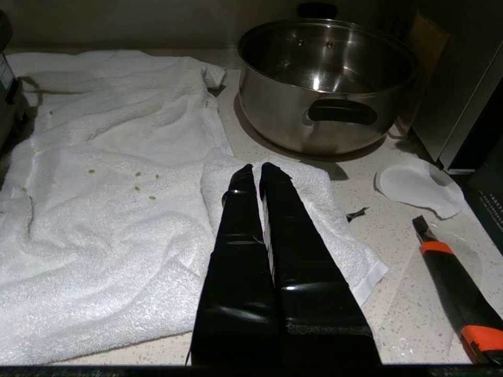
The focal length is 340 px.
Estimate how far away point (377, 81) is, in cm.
53.7
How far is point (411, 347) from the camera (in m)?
0.296
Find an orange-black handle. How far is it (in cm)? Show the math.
Position in the image: (460, 293)
Edge pixels: (444, 309), (478, 286)
Apparent size = √((478 − 444)² + (309 − 286)²) = 41 px
Actual size ≈ 3.7 cm
Distance = focal length × actual size ÷ apparent size = 340 × 3.7 ÷ 41 = 30.7 cm
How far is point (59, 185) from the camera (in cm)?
41.7
